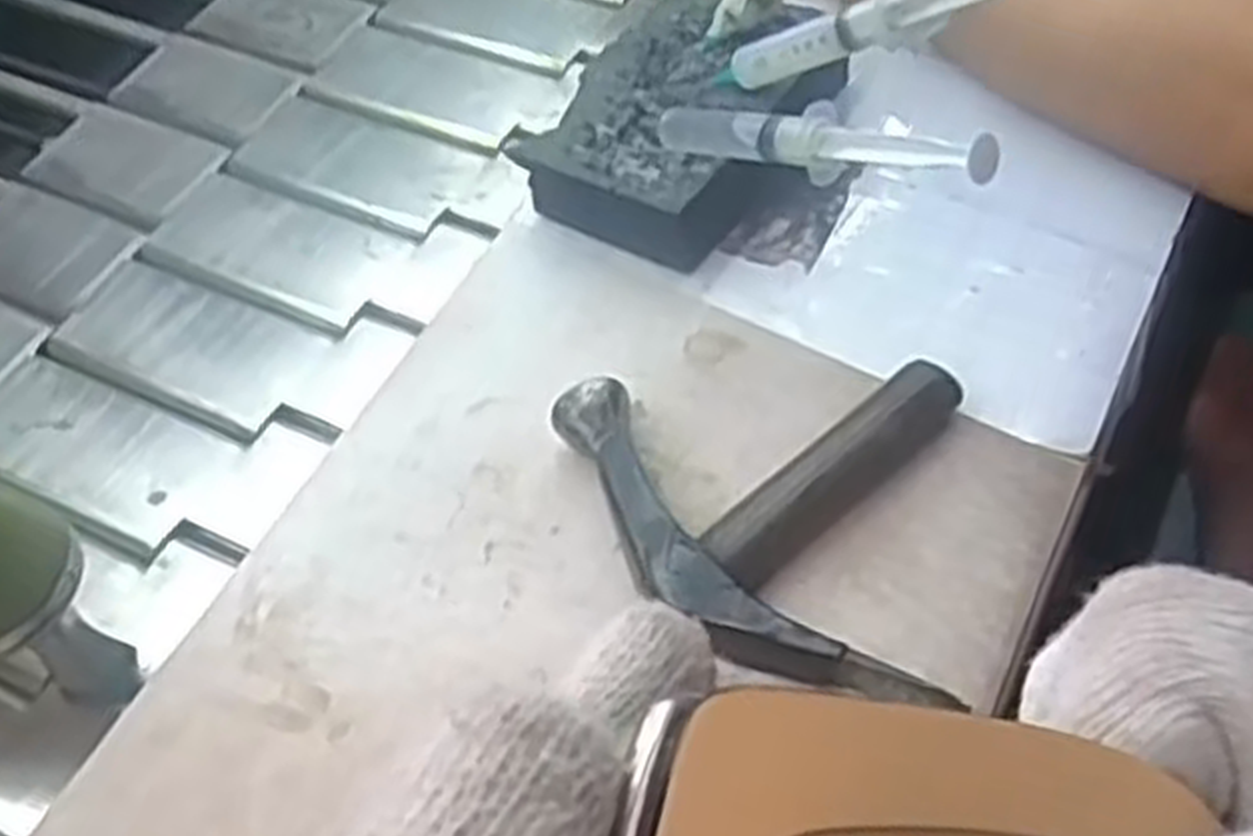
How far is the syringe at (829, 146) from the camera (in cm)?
44.6
